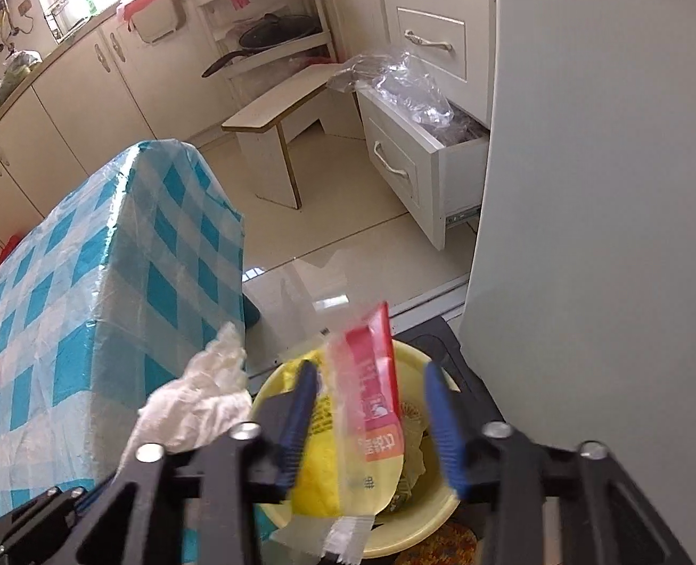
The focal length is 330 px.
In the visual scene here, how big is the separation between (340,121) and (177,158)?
25.25 inches

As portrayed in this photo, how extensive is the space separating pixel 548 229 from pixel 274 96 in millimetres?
775

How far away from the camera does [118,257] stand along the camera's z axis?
0.777ft

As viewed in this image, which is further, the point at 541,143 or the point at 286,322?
the point at 286,322

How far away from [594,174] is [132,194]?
40.6 cm

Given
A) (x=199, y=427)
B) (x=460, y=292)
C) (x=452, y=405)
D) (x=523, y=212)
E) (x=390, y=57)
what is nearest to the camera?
(x=452, y=405)

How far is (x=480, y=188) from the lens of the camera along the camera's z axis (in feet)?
1.687

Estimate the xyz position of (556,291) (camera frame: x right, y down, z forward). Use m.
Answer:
(0.145, 0.005, 0.196)

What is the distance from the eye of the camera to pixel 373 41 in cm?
60.4

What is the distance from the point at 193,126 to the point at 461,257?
114.5 cm

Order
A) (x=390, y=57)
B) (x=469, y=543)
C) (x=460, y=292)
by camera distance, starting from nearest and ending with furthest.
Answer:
(x=469, y=543) < (x=390, y=57) < (x=460, y=292)

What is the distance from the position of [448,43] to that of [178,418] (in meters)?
0.525

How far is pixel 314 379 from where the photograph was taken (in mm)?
109

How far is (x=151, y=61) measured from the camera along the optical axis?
83.4cm

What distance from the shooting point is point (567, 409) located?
0.229m

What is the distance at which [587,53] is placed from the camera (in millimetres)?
88

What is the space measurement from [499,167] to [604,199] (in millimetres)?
90

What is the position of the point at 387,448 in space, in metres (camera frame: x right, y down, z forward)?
(0.018, 0.080, 0.143)

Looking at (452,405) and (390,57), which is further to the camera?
(390,57)

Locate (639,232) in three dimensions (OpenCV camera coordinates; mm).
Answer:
(138, -25, 109)

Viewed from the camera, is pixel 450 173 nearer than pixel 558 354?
No

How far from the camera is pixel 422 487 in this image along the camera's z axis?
0.378 meters

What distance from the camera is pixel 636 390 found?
0.137 meters
